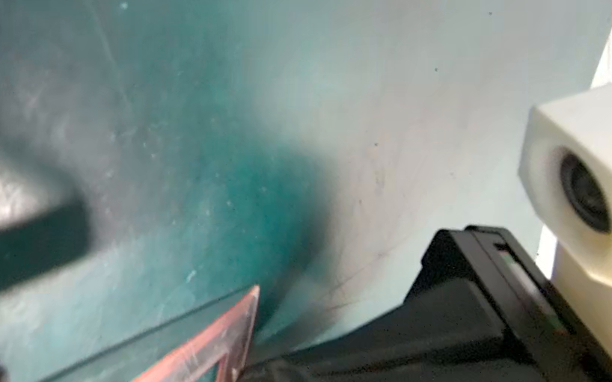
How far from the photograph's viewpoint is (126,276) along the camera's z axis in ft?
0.358

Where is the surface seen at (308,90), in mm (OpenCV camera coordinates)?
(0, -26, 146)

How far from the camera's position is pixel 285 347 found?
198 mm

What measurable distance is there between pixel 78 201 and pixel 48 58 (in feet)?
0.091

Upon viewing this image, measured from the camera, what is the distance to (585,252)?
0.148m

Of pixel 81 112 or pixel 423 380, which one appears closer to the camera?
pixel 81 112

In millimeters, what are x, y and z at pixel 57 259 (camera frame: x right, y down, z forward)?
(-47, 13, 89)

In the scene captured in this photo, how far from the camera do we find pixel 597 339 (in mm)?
186

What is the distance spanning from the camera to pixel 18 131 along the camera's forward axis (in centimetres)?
7.2

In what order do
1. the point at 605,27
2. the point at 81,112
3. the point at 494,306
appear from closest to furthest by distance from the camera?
the point at 81,112 → the point at 494,306 → the point at 605,27

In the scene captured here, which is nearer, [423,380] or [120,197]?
[120,197]

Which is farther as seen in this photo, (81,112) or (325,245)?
(325,245)

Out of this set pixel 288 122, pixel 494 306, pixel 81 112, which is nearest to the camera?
pixel 81 112

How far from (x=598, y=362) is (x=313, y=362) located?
0.253 ft

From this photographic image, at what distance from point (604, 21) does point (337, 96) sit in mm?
441

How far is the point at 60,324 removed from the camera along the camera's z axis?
0.317ft

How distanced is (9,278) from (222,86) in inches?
2.33

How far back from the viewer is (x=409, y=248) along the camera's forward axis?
284mm

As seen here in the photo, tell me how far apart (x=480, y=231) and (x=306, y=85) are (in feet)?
0.347

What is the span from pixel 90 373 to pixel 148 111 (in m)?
0.058

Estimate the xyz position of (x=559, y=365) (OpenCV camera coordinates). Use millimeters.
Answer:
(65, 43, 178)

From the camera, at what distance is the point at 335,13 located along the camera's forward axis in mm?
142

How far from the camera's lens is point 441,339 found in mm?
175
